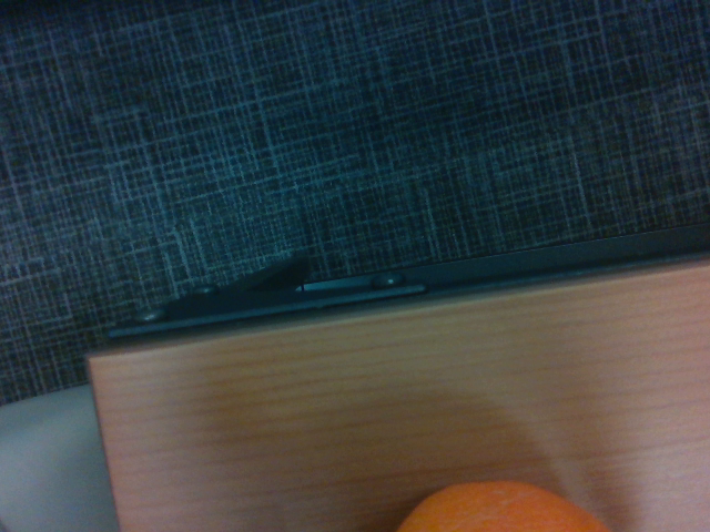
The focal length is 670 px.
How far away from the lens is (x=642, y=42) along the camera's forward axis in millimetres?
461

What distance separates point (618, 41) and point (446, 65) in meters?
0.117

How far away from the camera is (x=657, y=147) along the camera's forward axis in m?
0.469

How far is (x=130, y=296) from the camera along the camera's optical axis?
1.541 feet

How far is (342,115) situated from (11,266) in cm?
24.9

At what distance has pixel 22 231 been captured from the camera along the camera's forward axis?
463 millimetres

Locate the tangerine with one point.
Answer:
(505, 511)

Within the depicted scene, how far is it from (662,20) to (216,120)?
1.016 ft

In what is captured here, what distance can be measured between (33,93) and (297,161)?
7.14 inches

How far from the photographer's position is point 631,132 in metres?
0.467

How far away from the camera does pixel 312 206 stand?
46.7cm

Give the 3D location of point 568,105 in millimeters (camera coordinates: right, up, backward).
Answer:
(145, 105, -464)

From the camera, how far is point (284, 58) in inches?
17.95

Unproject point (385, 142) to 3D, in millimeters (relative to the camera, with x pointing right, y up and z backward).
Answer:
(20, 81, -463)

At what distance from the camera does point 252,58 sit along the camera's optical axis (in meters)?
0.456
